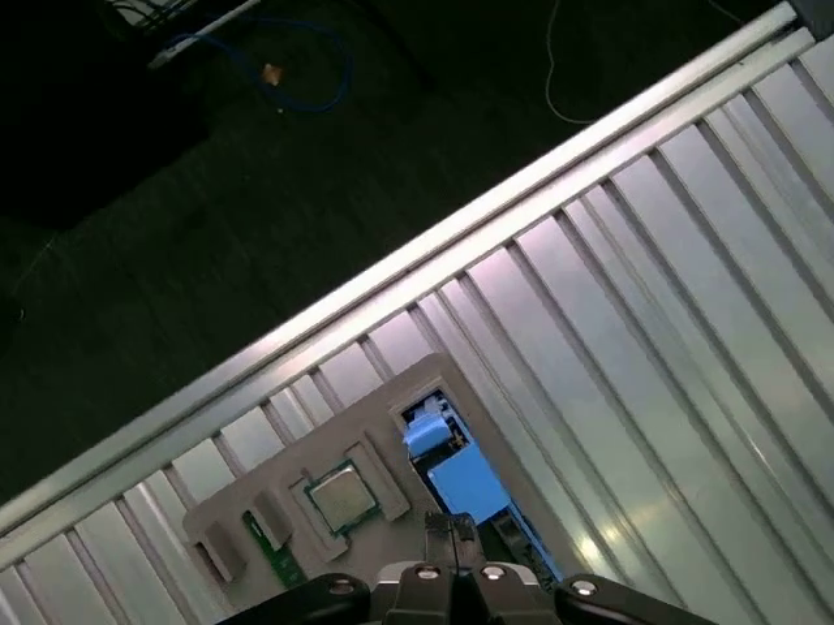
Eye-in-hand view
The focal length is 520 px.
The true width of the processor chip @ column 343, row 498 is 1.3 inches.
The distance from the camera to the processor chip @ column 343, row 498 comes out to 12.7 inches.
